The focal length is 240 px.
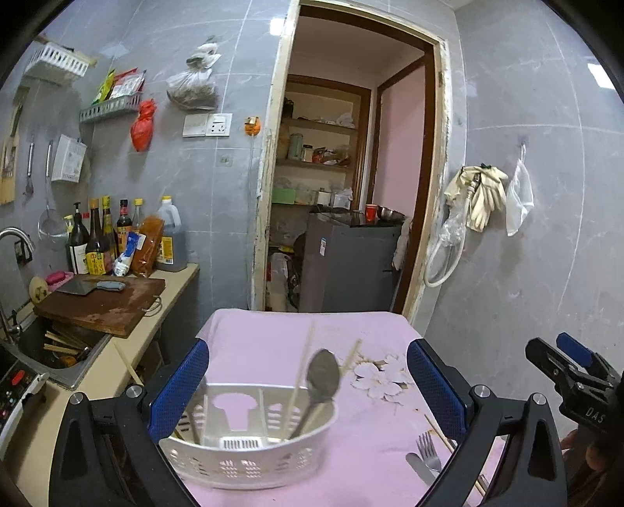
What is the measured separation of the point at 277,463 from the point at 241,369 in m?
0.229

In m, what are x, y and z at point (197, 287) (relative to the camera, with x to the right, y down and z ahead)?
(-0.422, 0.059, 0.853)

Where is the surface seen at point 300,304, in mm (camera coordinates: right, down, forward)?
(-63, 254, 1864)

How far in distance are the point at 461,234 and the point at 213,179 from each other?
0.938 m

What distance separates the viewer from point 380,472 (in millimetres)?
219

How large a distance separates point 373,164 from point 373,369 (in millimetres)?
1845

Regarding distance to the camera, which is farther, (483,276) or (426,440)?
(483,276)

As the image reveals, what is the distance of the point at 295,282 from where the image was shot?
1931 millimetres

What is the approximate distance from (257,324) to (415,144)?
1.408 meters

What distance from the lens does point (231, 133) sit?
686 millimetres

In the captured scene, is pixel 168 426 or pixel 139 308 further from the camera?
pixel 139 308

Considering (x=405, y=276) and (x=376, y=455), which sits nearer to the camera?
(x=376, y=455)

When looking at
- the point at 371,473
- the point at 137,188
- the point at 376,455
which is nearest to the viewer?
the point at 371,473

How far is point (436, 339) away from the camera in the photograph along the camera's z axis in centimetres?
101.8

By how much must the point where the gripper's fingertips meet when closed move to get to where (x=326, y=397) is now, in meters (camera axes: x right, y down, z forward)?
(0.018, 0.083, 0.073)

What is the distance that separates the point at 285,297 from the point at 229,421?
1699 mm

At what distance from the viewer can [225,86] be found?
61.3 cm

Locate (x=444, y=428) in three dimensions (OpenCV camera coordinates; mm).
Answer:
(50, 57, 64)

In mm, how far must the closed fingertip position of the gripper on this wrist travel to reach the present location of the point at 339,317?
469

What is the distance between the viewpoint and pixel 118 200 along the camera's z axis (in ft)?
2.199

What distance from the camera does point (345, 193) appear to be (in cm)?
201.7

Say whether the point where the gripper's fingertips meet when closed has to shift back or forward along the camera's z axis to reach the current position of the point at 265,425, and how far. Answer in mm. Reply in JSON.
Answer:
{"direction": "forward", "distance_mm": 104}

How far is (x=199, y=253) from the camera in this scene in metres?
0.811

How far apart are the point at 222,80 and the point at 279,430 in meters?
0.966

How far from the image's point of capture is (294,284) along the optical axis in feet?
6.354

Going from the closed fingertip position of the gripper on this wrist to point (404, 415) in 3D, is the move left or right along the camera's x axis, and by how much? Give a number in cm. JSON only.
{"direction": "right", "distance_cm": 15.5}

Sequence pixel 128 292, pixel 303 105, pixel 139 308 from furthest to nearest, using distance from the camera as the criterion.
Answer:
1. pixel 303 105
2. pixel 128 292
3. pixel 139 308
